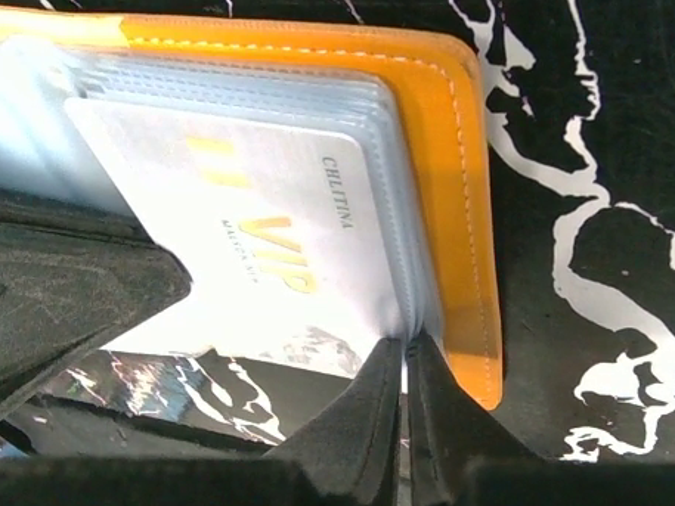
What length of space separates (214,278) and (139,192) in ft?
0.091

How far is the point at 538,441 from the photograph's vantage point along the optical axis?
17.1 cm

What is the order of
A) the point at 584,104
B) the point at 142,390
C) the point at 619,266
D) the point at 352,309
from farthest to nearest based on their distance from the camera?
the point at 142,390 → the point at 352,309 → the point at 619,266 → the point at 584,104

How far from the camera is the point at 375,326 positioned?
0.454 feet

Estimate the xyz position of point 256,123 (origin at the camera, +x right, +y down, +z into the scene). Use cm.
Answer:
(-1.2, -2.0, 9.9)

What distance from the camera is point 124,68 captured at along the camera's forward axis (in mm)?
109

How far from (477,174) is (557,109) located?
0.051 ft

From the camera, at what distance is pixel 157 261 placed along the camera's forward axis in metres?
0.142

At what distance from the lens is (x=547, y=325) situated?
132 millimetres

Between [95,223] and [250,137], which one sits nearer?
[250,137]

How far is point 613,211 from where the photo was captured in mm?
102

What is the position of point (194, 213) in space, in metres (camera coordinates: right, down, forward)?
(-0.027, -0.008, 0.128)

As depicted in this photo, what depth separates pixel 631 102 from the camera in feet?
0.285

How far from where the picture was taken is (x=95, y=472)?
35 millimetres

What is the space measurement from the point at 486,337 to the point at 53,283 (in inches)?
3.45

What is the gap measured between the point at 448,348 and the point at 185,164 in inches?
2.64

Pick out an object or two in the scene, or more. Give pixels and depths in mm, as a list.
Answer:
- pale card (259, 219): 121 mm

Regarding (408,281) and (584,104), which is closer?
(584,104)
